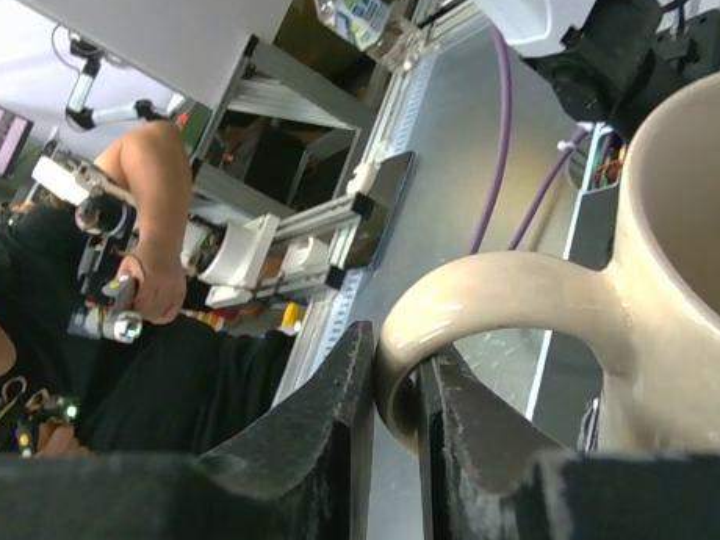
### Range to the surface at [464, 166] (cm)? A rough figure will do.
76 cm

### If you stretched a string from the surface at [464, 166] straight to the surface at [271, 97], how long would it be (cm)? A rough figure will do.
185 cm

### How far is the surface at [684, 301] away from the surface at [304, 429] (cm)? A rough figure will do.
6 cm

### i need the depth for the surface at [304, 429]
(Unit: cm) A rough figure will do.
9 cm

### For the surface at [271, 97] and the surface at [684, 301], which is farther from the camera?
the surface at [271, 97]

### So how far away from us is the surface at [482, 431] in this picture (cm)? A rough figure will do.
8 cm

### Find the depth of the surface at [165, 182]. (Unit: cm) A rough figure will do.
92 cm

